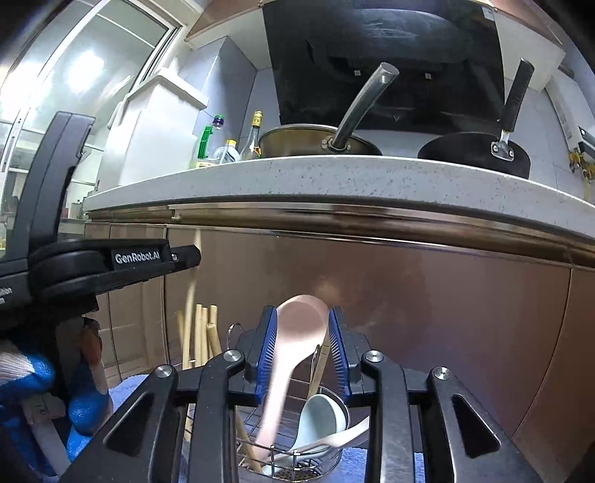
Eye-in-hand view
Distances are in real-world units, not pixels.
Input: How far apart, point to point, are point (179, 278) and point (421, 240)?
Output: I'd say 305 millimeters.
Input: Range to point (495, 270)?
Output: 165 millimeters, roughly.
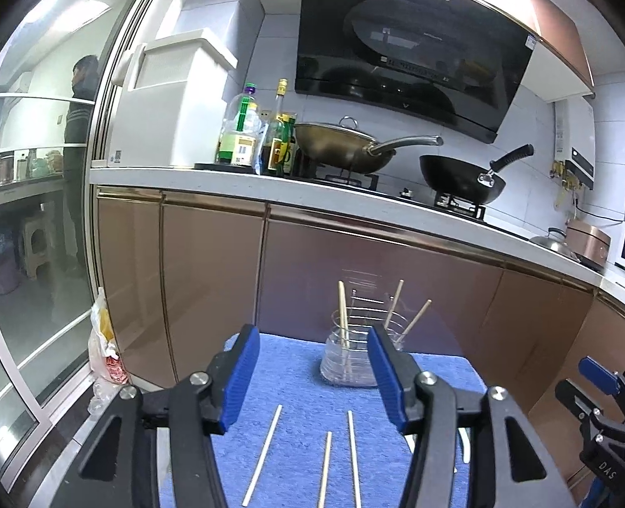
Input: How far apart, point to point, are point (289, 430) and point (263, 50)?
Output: I'd say 1310 millimeters.
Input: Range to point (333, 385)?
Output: 429 millimeters, roughly.
